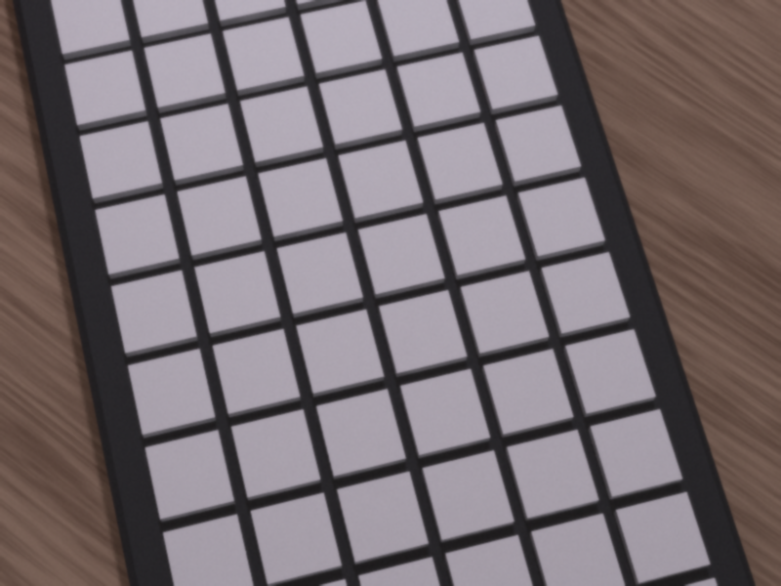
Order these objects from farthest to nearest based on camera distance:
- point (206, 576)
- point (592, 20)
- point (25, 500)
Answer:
point (592, 20) → point (25, 500) → point (206, 576)

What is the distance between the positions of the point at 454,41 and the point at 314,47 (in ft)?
0.109

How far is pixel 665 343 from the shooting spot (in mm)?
341

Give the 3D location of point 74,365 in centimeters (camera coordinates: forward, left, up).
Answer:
(35.0, 7.3, -1.7)

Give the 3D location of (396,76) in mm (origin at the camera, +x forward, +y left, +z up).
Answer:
(361, -2, 52)

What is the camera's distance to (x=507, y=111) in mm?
359

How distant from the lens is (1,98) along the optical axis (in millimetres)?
372

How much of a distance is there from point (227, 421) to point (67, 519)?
43 mm

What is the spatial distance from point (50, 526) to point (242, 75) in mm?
113

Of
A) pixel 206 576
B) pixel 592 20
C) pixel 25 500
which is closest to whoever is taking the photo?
pixel 206 576

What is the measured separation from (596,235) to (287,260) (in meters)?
0.071

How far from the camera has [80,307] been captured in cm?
34.1

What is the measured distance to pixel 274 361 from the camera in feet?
1.097

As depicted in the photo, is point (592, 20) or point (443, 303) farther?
point (592, 20)

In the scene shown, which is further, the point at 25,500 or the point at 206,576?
the point at 25,500

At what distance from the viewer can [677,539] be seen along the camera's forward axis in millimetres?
324

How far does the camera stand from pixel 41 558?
33.6 cm

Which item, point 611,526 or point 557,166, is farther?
point 557,166

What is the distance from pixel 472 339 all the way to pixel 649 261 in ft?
0.171

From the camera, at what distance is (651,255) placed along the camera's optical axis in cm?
36.3

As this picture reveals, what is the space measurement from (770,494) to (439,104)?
11.8 cm

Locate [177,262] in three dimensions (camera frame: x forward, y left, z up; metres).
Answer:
(0.344, 0.048, 0.007)

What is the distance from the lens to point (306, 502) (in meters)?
0.324
